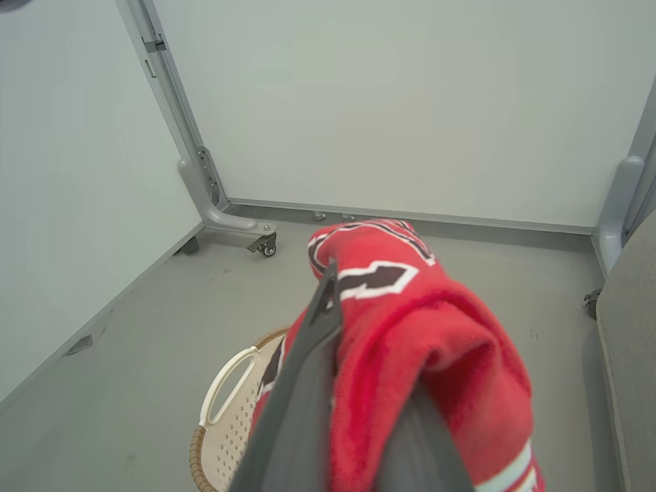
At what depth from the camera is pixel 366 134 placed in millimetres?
723

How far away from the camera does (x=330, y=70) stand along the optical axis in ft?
2.203

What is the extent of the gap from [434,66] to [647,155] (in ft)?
1.310

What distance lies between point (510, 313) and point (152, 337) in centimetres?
71.1

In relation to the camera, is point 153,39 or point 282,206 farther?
point 282,206

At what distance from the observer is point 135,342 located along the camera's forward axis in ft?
2.353

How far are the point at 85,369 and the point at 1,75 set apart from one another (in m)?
0.527

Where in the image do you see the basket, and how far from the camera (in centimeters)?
(227, 429), 41.1 centimeters

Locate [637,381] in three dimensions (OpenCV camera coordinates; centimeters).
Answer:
(31.0, 13.6, 32.4)

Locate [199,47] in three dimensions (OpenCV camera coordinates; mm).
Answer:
(-277, -429, 739)

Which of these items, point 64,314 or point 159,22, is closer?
point 64,314

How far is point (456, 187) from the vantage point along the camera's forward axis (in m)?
0.718

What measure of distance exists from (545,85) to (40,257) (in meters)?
0.888

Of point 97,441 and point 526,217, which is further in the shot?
point 526,217

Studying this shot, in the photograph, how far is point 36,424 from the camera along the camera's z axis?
594 mm

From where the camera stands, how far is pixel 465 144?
2.167 feet

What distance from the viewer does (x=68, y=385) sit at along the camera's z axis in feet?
2.138

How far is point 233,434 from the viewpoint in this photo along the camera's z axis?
414 mm

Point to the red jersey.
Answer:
[429, 331]
